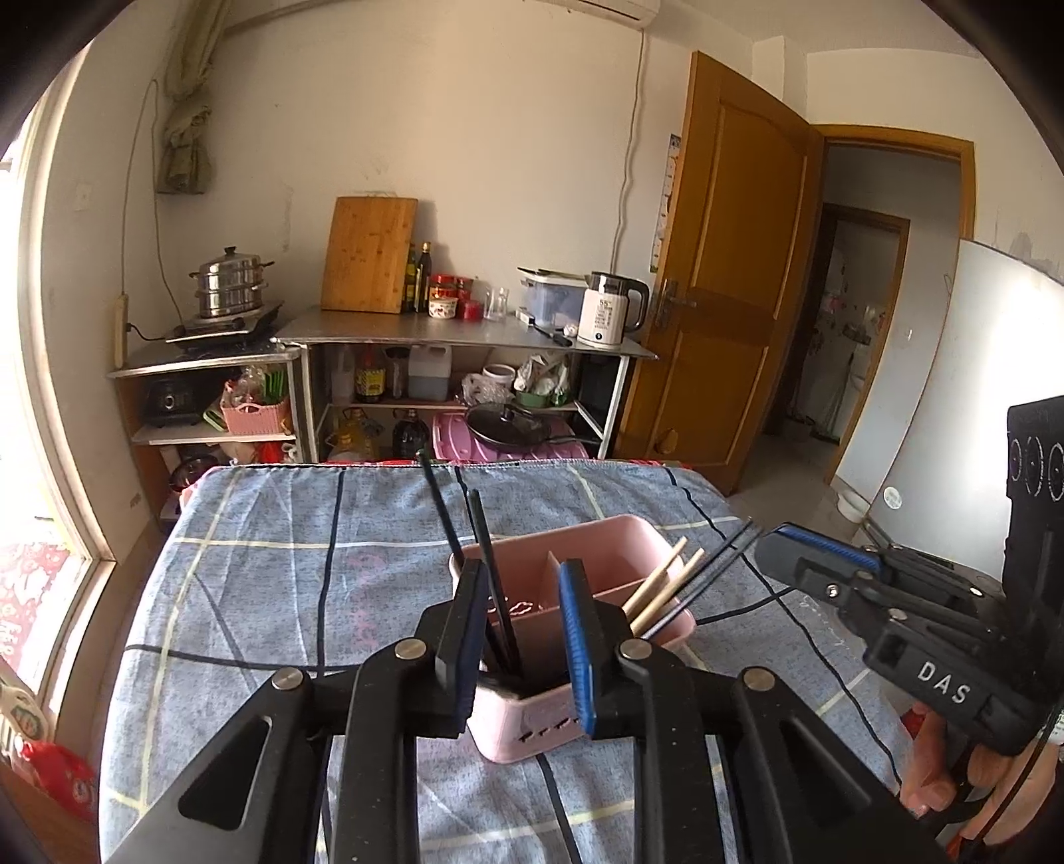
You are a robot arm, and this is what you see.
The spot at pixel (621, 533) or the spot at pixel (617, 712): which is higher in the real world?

The spot at pixel (617, 712)

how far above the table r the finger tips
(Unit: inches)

~8.4 inches

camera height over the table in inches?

~12.2 inches

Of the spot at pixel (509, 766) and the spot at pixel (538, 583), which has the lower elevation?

The spot at pixel (509, 766)

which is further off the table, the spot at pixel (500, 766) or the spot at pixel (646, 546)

The spot at pixel (646, 546)

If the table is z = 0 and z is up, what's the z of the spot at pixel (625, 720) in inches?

~9.3 inches

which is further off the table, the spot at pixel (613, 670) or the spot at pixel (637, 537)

The spot at pixel (613, 670)

